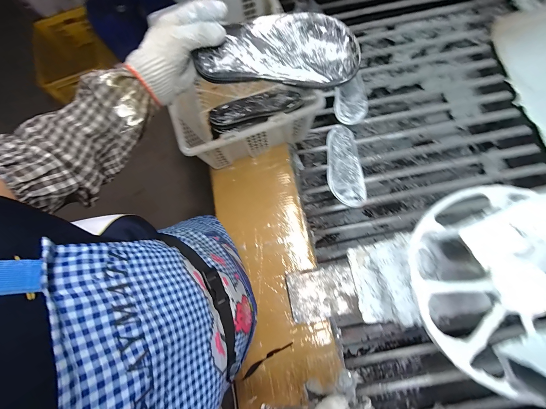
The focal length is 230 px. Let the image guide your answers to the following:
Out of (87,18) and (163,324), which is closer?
(163,324)

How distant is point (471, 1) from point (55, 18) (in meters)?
2.343

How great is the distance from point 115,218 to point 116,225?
15mm

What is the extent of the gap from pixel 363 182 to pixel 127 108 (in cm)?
58.3

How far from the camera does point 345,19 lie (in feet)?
2.863

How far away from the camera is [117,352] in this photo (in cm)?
17.8

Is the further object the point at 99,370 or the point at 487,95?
the point at 487,95

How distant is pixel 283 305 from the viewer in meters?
0.569

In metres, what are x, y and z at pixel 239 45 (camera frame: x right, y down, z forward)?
(-0.050, -0.242, 0.352)

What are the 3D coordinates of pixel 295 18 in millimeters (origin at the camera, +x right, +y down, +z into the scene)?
(33, -273, 340)

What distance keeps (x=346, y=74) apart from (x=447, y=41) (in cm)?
89.7

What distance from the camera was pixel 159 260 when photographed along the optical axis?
269 millimetres

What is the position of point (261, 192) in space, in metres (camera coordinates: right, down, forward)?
(-0.032, -0.035, 0.661)

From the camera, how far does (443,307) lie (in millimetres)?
505

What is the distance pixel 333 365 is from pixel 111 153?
2.000 ft

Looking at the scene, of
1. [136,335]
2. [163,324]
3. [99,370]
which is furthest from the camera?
[163,324]

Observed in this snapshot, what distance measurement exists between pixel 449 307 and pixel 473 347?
22.3 cm

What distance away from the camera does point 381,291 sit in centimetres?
50.7

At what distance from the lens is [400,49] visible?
33.73 inches

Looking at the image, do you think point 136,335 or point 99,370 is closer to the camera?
point 99,370

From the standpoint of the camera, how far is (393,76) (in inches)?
39.99

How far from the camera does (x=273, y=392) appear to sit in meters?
0.521

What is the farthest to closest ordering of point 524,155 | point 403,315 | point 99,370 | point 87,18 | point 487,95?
point 87,18 > point 487,95 > point 524,155 > point 403,315 > point 99,370
